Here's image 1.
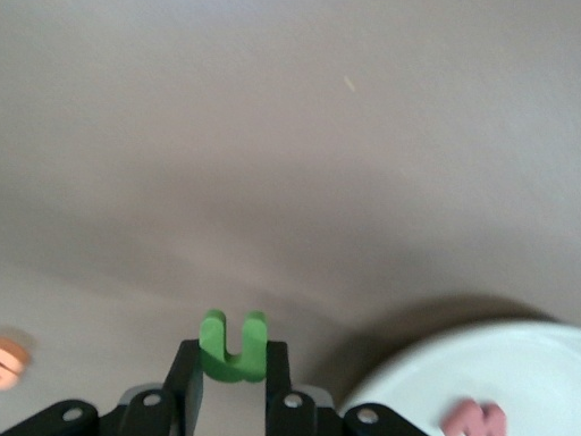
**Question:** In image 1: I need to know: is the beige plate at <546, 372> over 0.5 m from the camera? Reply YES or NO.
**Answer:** NO

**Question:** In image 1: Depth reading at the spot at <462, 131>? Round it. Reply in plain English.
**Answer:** Roughly 0.21 m from the viewpoint.

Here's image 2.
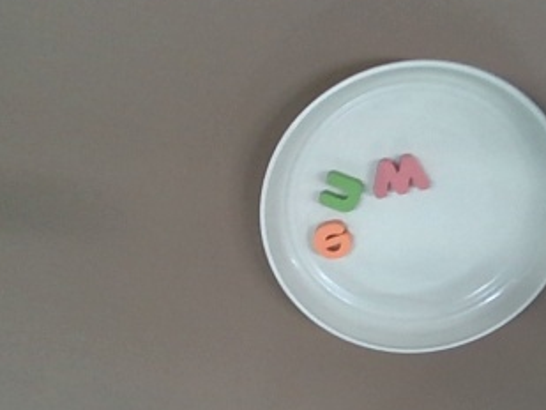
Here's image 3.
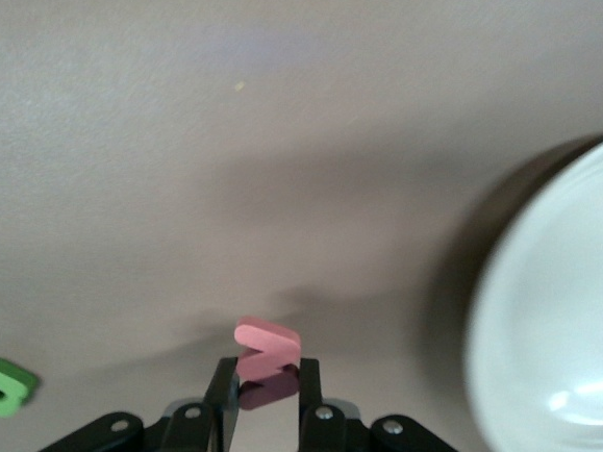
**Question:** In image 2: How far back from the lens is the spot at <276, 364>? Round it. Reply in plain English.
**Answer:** It's roughly 0.51 m from the lens.

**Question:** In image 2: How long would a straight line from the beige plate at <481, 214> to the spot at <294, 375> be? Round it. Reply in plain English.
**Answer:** Somewhere around 0.19 m.

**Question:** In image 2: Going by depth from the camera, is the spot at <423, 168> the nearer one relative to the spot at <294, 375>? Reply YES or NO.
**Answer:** YES

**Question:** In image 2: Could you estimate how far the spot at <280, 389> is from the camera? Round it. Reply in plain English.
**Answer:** I'd estimate 0.52 m.

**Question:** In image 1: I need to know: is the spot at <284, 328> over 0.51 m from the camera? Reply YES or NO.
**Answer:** NO

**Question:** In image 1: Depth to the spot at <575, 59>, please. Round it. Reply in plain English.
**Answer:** About 0.20 m from the camera.

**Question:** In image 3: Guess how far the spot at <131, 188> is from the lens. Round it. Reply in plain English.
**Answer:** Somewhere near 0.18 m.

